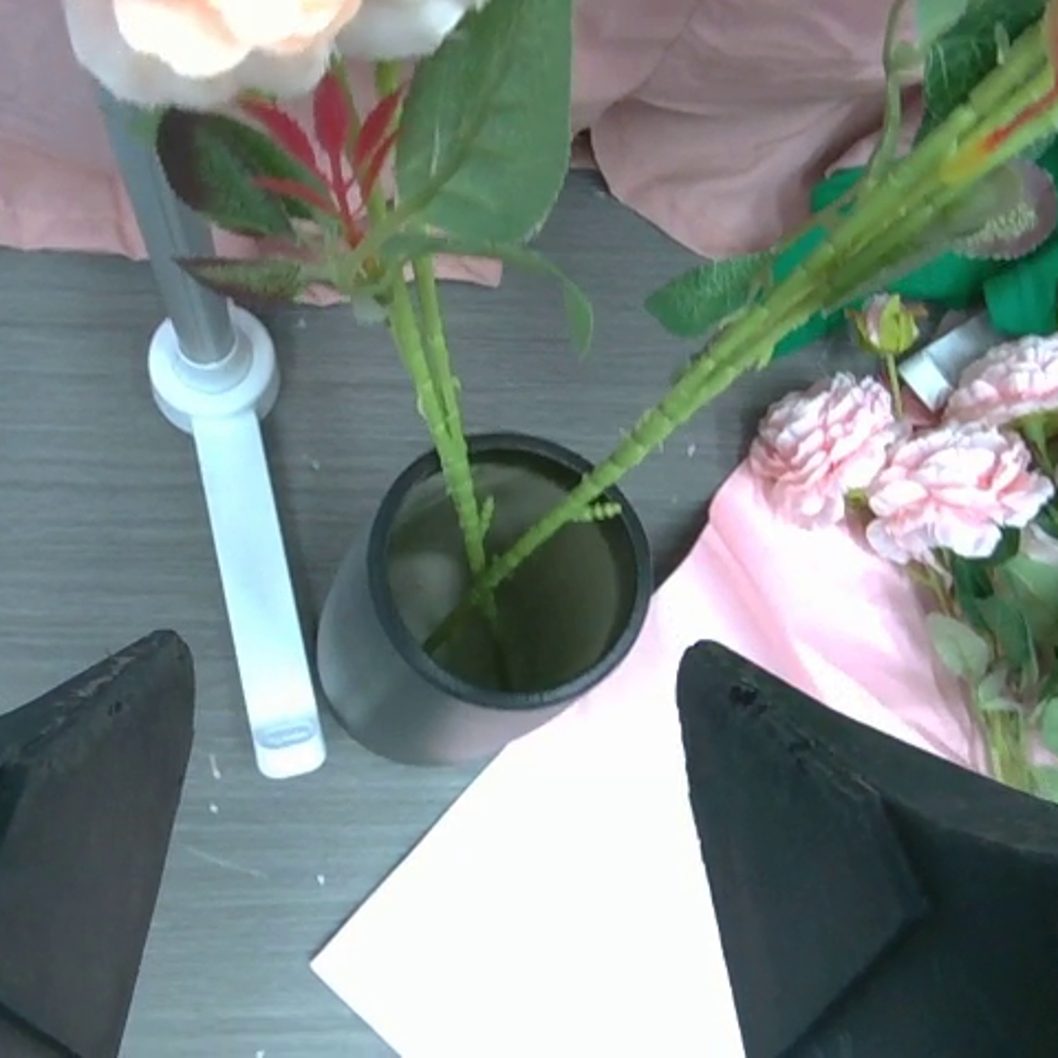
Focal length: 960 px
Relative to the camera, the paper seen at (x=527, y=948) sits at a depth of 41.4 centimeters.
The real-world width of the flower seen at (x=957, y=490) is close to 7.9 centimeters.
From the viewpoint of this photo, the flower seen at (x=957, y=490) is 41.1 centimeters away.
